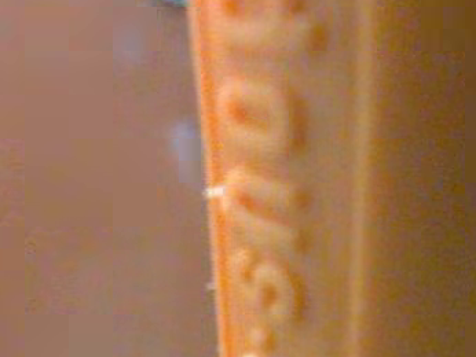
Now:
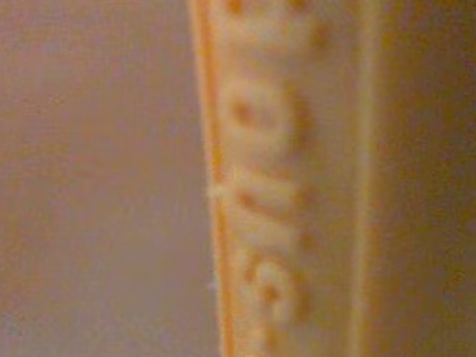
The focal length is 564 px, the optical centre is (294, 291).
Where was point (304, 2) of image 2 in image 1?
moved
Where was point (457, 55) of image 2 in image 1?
on the gripper
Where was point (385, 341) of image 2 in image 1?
moved
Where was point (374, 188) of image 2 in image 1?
moved
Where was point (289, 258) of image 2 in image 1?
moved
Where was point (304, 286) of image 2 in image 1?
moved
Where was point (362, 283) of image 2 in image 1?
moved
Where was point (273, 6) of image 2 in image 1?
moved
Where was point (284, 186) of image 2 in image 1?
moved
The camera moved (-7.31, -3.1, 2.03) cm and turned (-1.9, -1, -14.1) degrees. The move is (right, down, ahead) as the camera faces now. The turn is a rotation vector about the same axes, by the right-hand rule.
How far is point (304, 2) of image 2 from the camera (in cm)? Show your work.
Match in image 1: it moved, so can't triangulate
Depth by eye: about 4.4 cm
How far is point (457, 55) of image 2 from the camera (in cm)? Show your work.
Match in image 1: it moves with the camera, so can't triangulate
Depth by eye: about 4.1 cm
